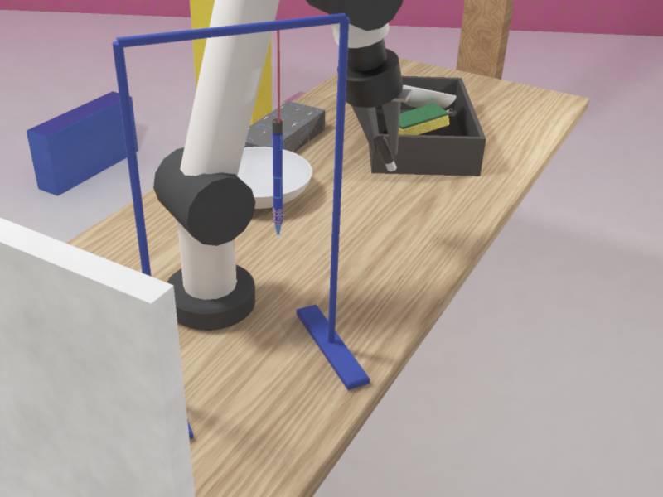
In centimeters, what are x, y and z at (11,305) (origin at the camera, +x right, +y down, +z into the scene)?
(-21.6, 3.8, 51.1)

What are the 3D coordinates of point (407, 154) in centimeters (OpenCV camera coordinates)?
(13.7, -17.0, 136.7)

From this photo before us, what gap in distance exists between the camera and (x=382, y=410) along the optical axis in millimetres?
1945

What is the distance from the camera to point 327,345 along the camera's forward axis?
0.97 metres

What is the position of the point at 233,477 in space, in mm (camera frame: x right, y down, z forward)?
(-104, 243, 804)

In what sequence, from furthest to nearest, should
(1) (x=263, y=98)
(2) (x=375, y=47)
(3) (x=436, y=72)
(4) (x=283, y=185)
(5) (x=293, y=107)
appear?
(1) (x=263, y=98)
(3) (x=436, y=72)
(5) (x=293, y=107)
(4) (x=283, y=185)
(2) (x=375, y=47)

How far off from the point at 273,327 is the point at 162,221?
32.7 cm

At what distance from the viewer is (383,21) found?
0.92m

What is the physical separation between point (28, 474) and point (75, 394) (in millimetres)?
153

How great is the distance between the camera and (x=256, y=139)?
1391 millimetres

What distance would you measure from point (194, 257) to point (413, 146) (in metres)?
0.54

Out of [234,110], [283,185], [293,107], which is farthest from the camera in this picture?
[293,107]

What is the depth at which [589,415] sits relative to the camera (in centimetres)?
195.4

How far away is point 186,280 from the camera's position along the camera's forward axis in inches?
39.34

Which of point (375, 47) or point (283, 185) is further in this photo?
point (283, 185)

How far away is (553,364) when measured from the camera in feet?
6.94

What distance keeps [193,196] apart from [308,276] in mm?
276

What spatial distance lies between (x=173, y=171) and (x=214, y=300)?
0.596 feet

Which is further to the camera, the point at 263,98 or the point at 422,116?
the point at 263,98

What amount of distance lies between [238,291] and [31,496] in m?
0.42

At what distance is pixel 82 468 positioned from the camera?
0.57m

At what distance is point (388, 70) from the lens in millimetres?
978
